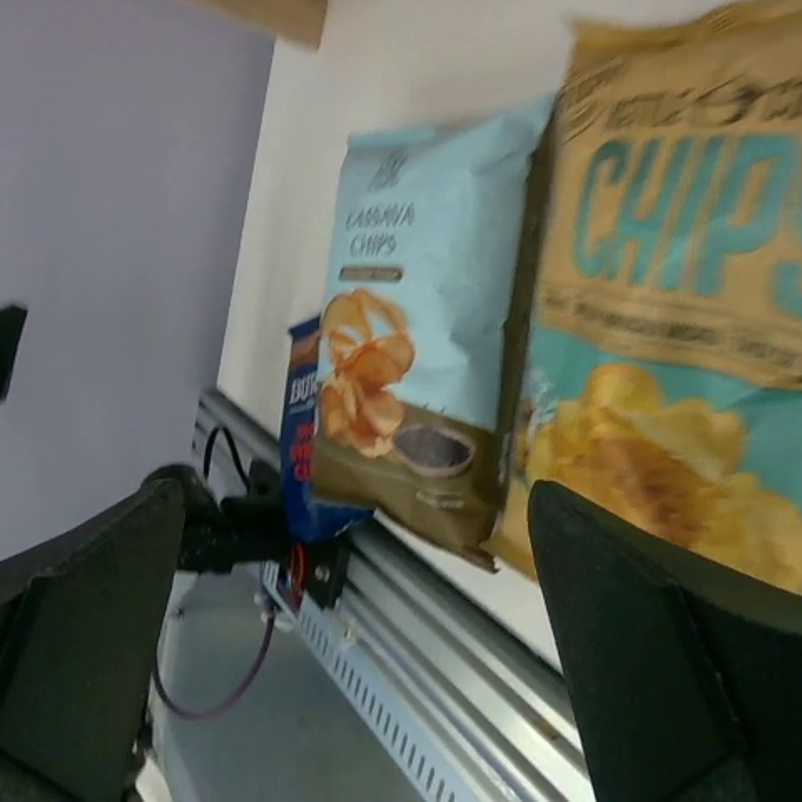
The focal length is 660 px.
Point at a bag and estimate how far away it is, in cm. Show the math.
Location: (430, 204)
Endpoints: (399, 521), (446, 130)
Size in pixels = √((446 - 399)² + (521 - 130)²) = 394 px
Actual size ≈ 23.3 cm
Depth = focal length × actual size / size in pixels = 660 × 23.3 / 394 = 39.0 cm
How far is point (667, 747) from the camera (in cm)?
8.1
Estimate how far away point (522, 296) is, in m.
0.371
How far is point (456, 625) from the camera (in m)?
0.429
